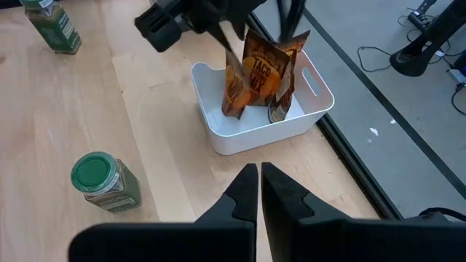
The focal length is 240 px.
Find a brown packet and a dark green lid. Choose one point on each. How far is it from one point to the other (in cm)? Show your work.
Brown packet: pixel (237, 95), depth ≈ 36.6 cm
Dark green lid: pixel (95, 168), depth ≈ 24.7 cm
Offset in the image plane ≈ 17.7 cm
Depth offset = 36.6 - 24.7 = 11.9 cm
Straight-line distance = sqrt(offset in the image plane^2 + depth offset^2) = sqrt(17.7^2 + 11.9^2) = 21.3 cm
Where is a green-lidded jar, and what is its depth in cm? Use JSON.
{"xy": [104, 179], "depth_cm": 24.2}
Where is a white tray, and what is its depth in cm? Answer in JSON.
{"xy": [237, 135], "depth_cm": 32.2}
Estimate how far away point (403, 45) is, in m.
1.915
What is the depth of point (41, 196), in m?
0.327
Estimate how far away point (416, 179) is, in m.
1.337
